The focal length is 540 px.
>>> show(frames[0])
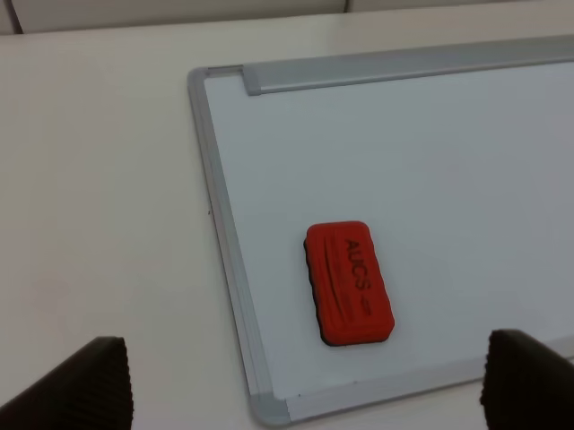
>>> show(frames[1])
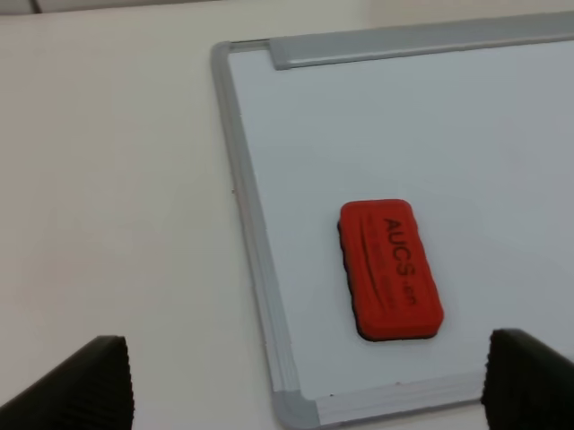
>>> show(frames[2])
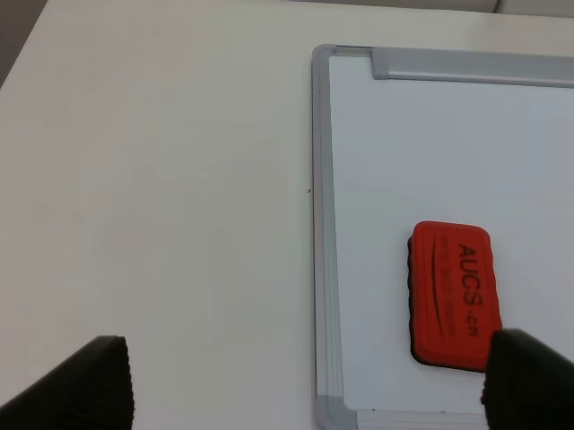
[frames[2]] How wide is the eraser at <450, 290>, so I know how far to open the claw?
61 millimetres
